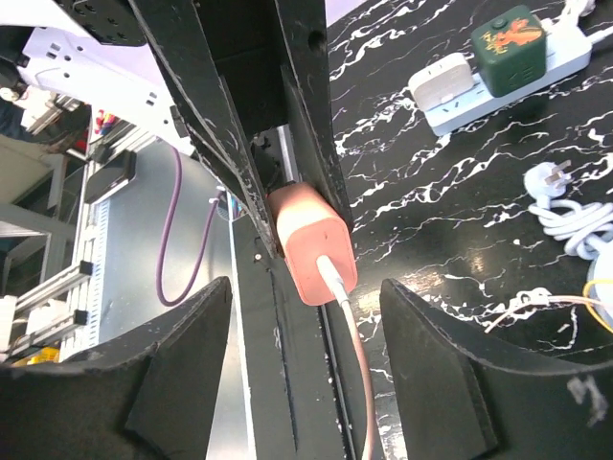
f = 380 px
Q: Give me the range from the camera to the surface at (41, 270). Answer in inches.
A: Looks like 85.3 in.
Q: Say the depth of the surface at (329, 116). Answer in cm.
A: The camera is 15.9 cm from the surface at (329, 116).
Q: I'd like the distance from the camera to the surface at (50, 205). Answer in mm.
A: That's 2479 mm.
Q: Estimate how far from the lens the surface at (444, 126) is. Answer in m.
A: Somewhere near 0.449 m.
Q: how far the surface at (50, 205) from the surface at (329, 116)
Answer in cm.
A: Straight line: 290.6 cm.
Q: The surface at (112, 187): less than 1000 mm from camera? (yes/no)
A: Yes
